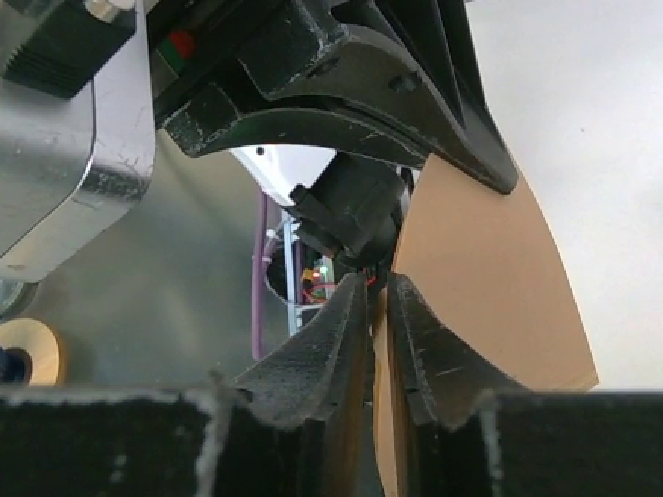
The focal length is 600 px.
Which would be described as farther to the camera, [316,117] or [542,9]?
[542,9]

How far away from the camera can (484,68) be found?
0.59 metres

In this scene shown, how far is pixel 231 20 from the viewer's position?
11.7cm

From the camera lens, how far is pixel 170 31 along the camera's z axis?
122 millimetres

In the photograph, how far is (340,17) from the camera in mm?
122

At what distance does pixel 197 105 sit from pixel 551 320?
5.83 inches

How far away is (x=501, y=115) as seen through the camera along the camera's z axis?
563mm

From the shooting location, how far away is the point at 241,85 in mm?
131

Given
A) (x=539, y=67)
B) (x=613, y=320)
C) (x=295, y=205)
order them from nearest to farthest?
(x=295, y=205), (x=613, y=320), (x=539, y=67)

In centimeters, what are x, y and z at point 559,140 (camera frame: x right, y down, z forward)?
(21.2, -10.1, 53.3)

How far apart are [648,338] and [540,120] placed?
0.22 metres

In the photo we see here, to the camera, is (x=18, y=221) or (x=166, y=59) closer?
(x=18, y=221)

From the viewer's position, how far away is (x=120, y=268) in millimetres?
641

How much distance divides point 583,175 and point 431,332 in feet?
1.53

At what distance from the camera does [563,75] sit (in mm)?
557

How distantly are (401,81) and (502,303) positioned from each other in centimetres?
8.7

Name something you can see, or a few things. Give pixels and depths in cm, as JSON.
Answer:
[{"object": "coffee filter", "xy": [495, 268], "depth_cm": 19.4}]

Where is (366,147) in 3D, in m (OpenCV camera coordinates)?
(0.010, -0.030, 0.172)
